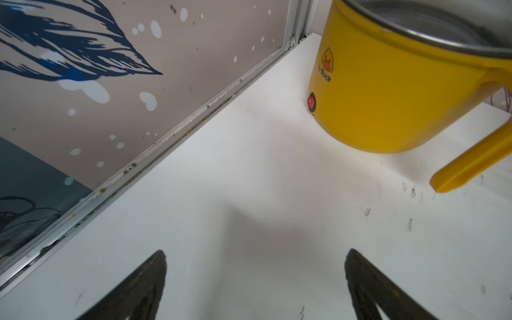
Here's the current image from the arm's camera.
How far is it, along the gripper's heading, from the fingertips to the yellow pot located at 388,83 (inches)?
3.4
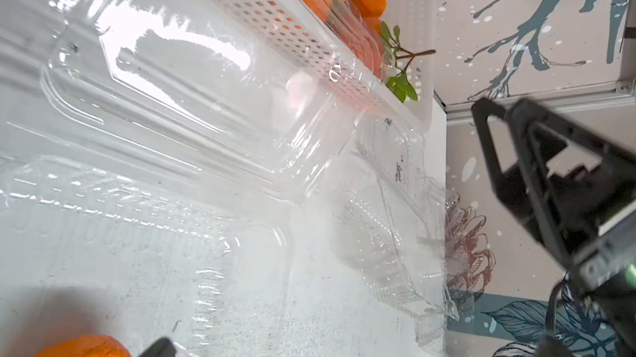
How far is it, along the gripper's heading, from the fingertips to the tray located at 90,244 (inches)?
4.5
